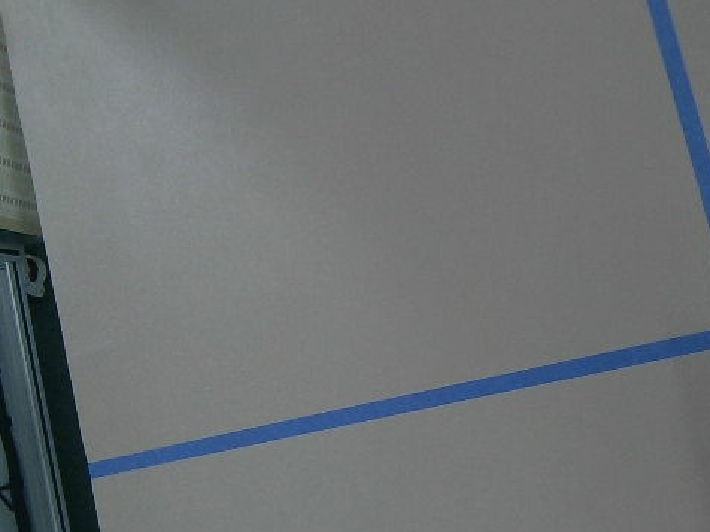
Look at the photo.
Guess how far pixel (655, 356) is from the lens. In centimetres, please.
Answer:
That's 36.6 centimetres.
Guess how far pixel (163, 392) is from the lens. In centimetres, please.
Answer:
That's 43.1 centimetres.
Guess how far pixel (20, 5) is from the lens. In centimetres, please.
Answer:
That's 47.9 centimetres.
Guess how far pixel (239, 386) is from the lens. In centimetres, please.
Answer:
That's 42.0 centimetres.
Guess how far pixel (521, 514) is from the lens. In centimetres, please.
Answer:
That's 37.5 centimetres.
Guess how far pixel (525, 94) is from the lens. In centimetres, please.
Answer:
That's 39.6 centimetres.
